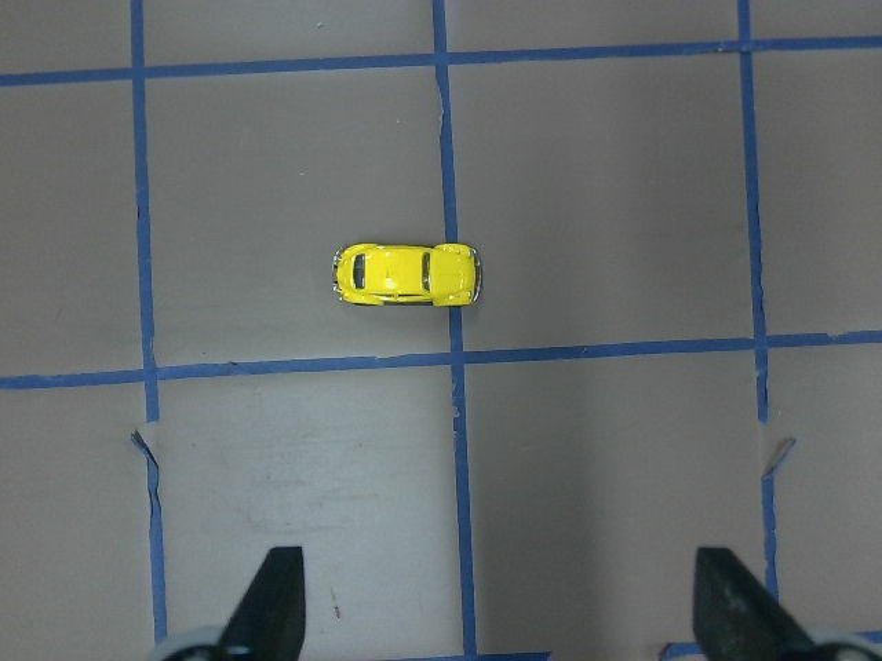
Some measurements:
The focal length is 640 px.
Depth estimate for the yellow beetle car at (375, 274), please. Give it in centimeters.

It's roughly 47.2 cm from the lens.

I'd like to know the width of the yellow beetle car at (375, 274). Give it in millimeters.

Around 43 mm, I'd say.

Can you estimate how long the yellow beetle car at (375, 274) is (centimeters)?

11.2 cm.

